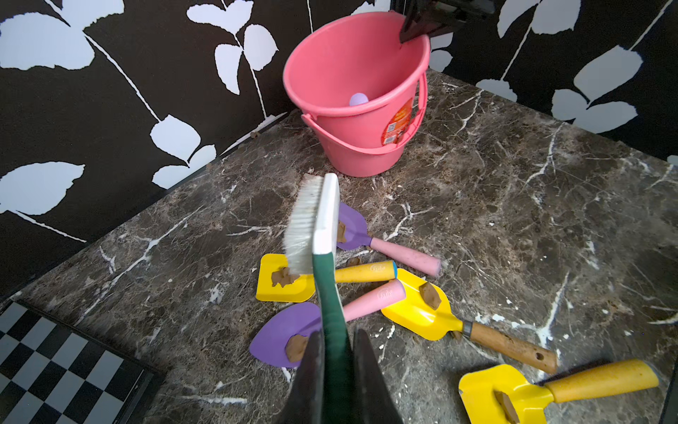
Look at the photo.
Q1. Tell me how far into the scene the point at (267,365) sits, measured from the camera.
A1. around 308 mm

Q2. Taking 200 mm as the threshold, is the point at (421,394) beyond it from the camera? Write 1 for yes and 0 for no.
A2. 1

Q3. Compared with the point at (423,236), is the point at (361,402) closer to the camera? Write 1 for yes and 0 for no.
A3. 1

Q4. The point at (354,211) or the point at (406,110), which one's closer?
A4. the point at (406,110)

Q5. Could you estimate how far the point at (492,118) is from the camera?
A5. around 526 mm

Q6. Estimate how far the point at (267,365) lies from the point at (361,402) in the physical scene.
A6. around 297 mm

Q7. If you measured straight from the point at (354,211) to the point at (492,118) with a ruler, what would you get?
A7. around 389 mm

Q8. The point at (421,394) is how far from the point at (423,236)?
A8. around 198 mm

